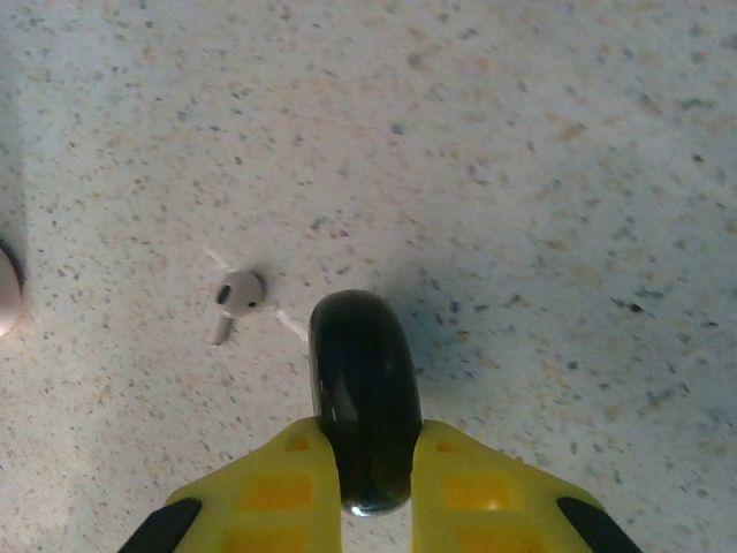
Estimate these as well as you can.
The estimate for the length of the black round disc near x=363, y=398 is 4 centimeters.
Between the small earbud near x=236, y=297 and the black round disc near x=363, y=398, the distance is 7 centimeters.
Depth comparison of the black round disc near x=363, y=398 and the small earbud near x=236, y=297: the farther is the small earbud.
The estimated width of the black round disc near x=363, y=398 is 2 centimeters.
